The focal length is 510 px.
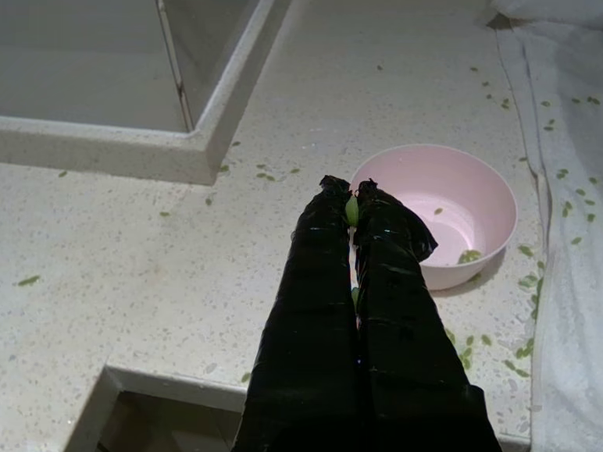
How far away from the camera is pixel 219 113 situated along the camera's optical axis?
45.3 centimetres

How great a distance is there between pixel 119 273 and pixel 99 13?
0.620 feet

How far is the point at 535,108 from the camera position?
1.665 ft

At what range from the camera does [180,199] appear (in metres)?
0.437

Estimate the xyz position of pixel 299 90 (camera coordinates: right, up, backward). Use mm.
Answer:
(-1, 144, -547)

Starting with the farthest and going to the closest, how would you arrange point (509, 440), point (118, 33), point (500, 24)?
point (500, 24) → point (118, 33) → point (509, 440)

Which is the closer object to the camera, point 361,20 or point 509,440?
point 509,440

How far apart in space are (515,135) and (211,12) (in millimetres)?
303

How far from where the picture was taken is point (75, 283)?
386mm

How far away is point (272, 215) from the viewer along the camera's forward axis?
0.424 meters

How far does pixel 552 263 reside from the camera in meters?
0.381

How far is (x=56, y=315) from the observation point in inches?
14.50

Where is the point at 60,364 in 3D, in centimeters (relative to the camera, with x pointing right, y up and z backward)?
(-16.6, -9.6, -34.3)

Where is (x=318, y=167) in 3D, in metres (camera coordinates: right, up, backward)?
(0.016, 0.053, -0.462)

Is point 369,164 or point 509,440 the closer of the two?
point 509,440

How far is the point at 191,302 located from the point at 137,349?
50 mm

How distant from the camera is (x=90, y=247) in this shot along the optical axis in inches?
16.07

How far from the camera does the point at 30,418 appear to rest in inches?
12.58

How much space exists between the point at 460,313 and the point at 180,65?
0.903 feet

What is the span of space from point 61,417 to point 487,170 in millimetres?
352

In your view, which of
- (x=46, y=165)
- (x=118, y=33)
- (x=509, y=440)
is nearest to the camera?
(x=509, y=440)

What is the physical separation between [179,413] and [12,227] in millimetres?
212

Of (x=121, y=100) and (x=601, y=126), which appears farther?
(x=601, y=126)
